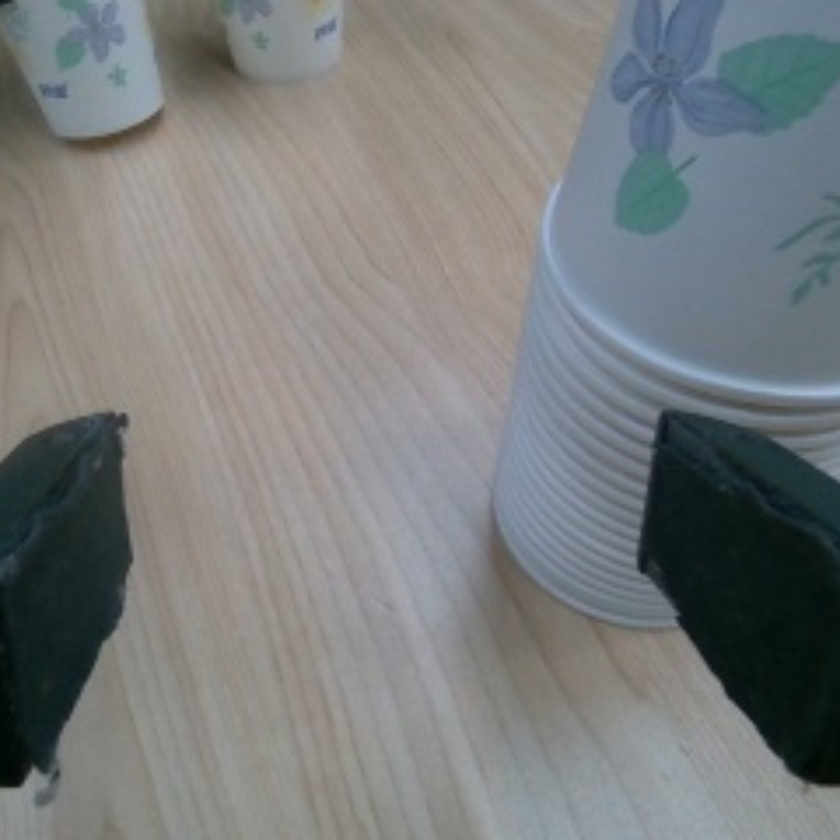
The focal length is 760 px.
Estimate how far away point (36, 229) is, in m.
0.31
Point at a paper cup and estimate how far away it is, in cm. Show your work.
Pixel: (82, 43)
Edges: (25, 75), (152, 50)
Size in the image = √((152 − 25)² + (75 − 50)²) = 129 px
True size ≈ 5.3 cm
Distance from the camera = focal length × true size ÷ size in the image = 760 × 5.3 ÷ 129 = 31.2 cm
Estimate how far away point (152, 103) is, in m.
0.34
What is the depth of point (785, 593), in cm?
7.3
